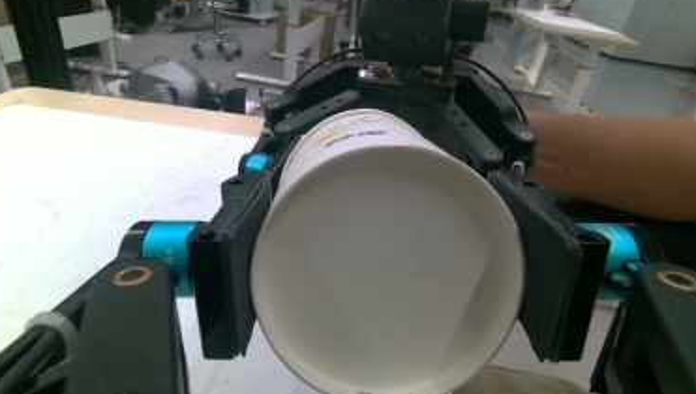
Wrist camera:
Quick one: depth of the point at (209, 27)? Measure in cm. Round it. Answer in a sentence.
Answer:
The distance from the camera to the point at (209, 27) is 366cm.
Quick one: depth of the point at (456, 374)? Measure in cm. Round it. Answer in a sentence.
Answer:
The distance from the camera to the point at (456, 374) is 8cm.
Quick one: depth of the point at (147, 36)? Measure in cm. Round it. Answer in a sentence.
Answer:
The distance from the camera to the point at (147, 36) is 335cm.
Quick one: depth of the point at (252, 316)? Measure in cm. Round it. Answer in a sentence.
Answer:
The distance from the camera to the point at (252, 316) is 9cm.
